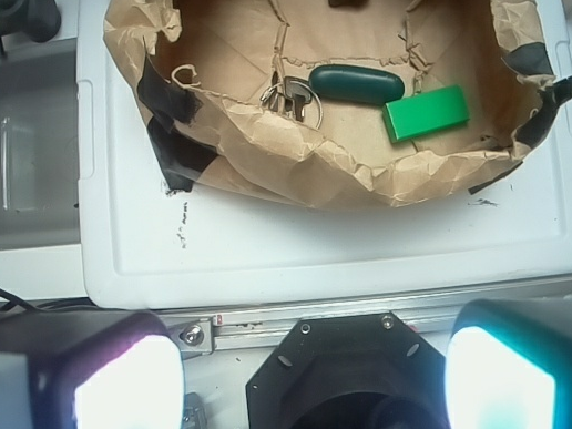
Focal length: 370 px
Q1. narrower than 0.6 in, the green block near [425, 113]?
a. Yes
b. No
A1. b.

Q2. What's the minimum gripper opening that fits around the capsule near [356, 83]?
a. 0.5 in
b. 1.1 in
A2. b.

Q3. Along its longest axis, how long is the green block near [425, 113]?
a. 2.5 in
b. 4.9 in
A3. a.

